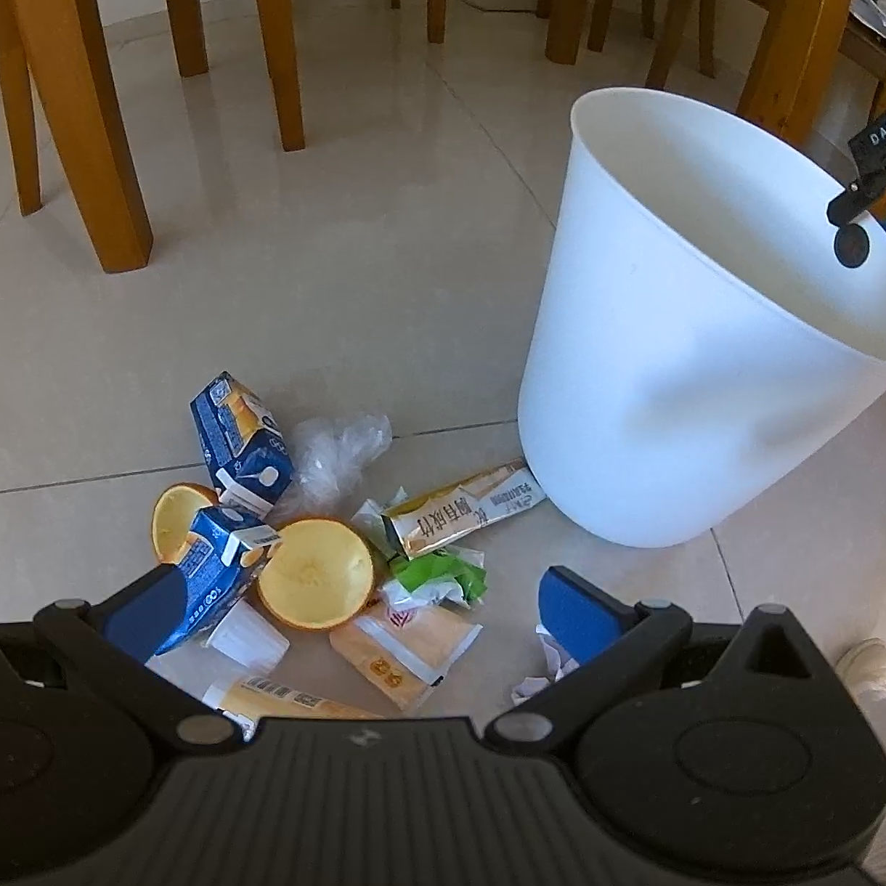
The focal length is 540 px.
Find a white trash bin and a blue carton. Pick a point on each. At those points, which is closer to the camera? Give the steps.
White trash bin: pixel (706, 341), depth ≈ 18.6 cm
Blue carton: pixel (247, 456), depth ≈ 34.3 cm
Comparison: 18.6 < 34.3
Answer: white trash bin
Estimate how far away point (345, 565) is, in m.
0.341
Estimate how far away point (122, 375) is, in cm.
47.5
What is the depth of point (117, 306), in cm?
52.7
